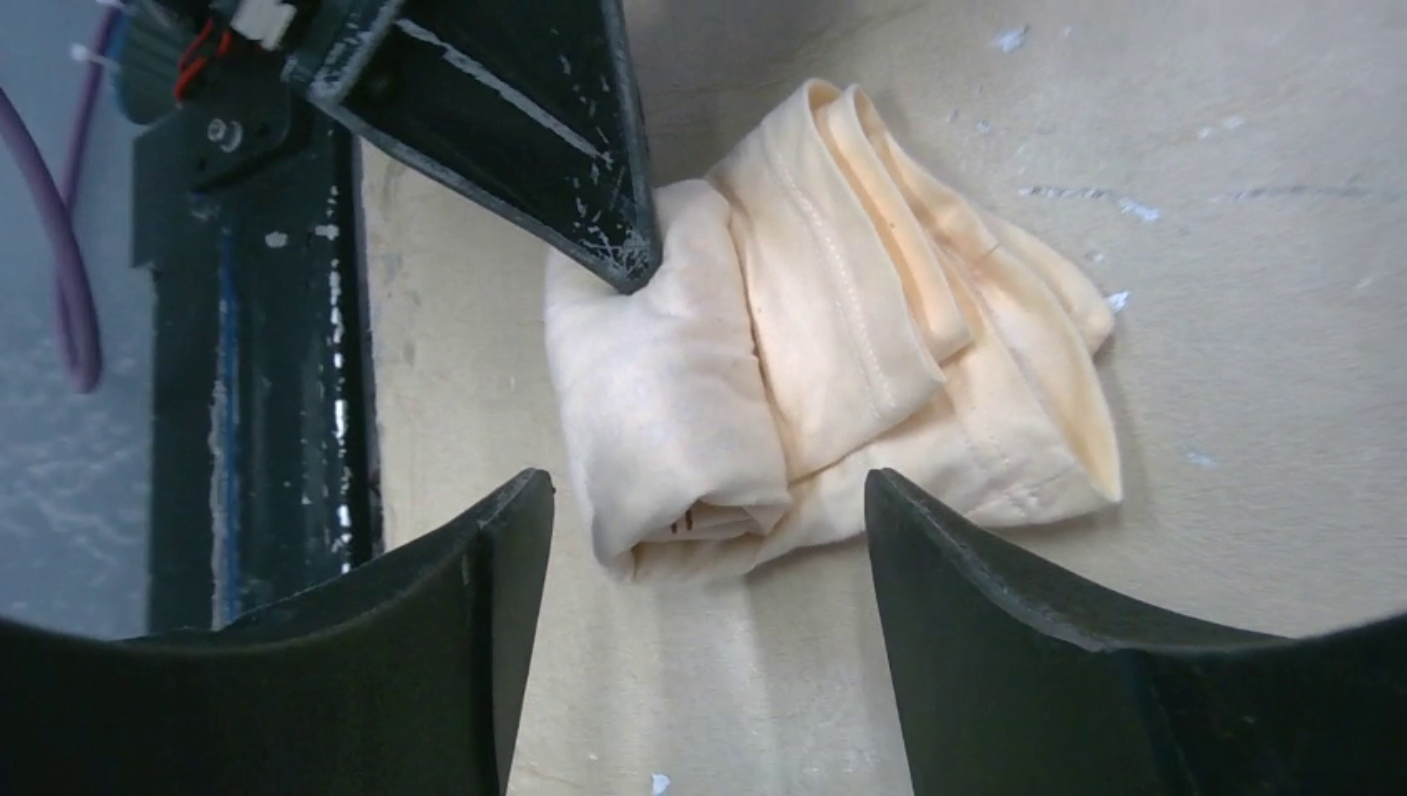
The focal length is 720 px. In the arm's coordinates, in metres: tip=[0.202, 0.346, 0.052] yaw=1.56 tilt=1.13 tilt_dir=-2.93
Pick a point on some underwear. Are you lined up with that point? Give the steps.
Underwear: at (813, 347)
Going straight down, the gripper lands at: (716, 484)
Gap right in the image ≈ 0.016 m
Gap up in the image ≈ 0.032 m
Image right, in the arm's axes = (cos(yaw), sin(yaw)) = (cos(1.56), sin(1.56)) = (0.011, 1.000)
Image up, in the arm's axes = (-sin(yaw), cos(yaw)) = (-1.000, 0.011)
Move = gap right × image right + gap up × image up = 0.016 × (0.011, 1.000) + 0.032 × (-1.000, 0.011) = (-0.032, 0.016) m
New position = tip + move = (0.202, 0.346) + (-0.032, 0.016) = (0.170, 0.362) m
Distance to move = √((-0.032)² + 0.016²) = 0.036 m
Lined up (within 0.02 m)? 0.036 ≥ 0.02, so no
